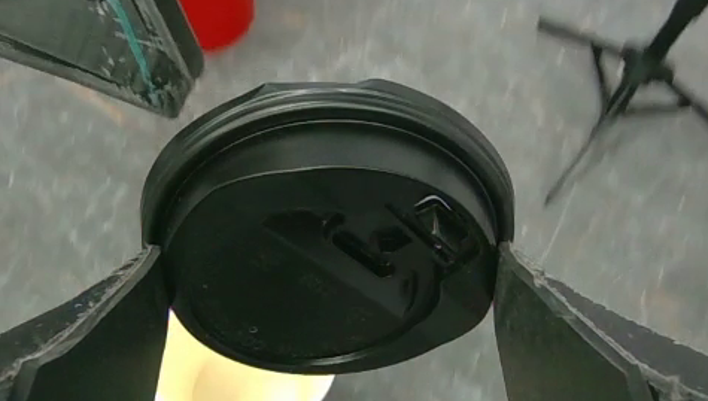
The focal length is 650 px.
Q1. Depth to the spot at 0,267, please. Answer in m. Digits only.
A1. 0.404

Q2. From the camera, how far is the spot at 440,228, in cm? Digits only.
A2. 13.8

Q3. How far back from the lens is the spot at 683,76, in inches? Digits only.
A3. 22.5

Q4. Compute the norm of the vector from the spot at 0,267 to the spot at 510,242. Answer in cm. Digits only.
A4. 36.7

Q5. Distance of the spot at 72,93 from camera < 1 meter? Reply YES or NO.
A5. YES.

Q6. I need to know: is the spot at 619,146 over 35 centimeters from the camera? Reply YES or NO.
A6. YES.

